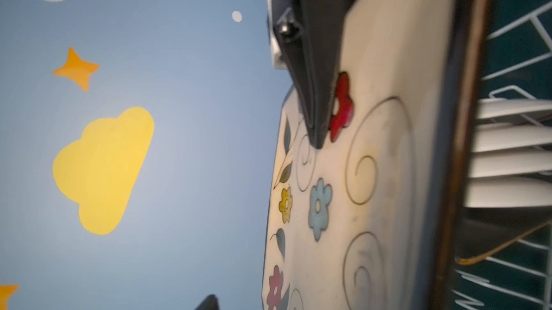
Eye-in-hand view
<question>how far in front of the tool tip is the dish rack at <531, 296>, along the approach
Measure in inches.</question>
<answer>about 3.5 in</answer>
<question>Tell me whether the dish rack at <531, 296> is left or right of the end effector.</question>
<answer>right</answer>
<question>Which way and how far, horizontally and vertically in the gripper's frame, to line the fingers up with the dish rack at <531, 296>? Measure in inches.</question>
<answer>10.2 in to the right; 4.8 in down</answer>
